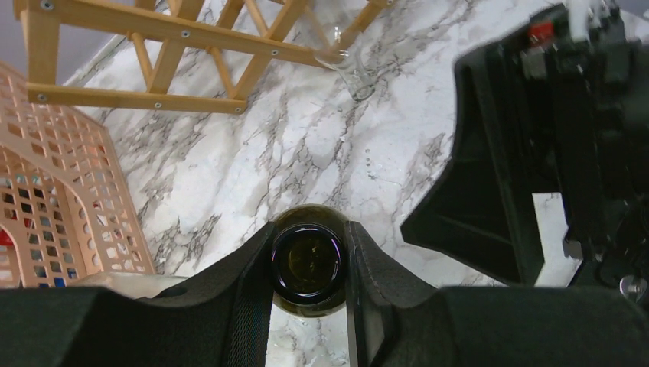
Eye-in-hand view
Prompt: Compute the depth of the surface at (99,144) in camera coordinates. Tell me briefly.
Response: 17.6 inches, roughly.

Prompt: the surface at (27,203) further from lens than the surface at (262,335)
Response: Yes.

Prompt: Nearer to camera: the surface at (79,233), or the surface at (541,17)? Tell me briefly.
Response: The surface at (541,17), by the look of it.

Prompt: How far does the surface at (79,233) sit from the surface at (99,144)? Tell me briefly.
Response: 4.8 inches

